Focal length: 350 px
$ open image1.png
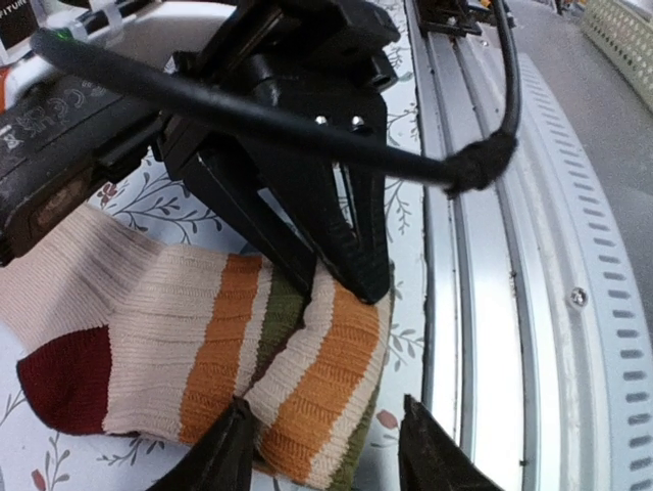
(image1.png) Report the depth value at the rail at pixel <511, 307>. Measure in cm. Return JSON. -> {"answer_cm": 14.0}
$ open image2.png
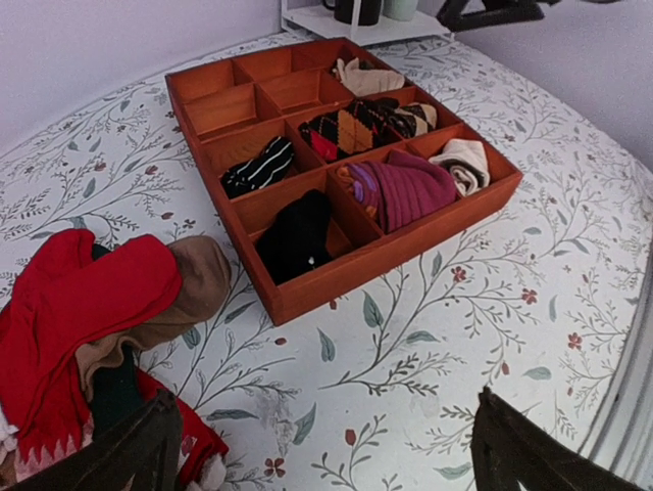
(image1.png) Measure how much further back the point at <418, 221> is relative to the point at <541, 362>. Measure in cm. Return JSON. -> {"answer_cm": 4.4}
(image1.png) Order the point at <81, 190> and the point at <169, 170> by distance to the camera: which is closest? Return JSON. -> {"answer": "point at <81, 190>"}
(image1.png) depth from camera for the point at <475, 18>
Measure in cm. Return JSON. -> {"answer_cm": 33.3}
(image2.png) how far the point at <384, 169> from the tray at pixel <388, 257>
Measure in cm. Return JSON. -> {"answer_cm": 7.1}
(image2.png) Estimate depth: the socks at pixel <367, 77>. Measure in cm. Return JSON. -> {"answer_cm": 37.6}
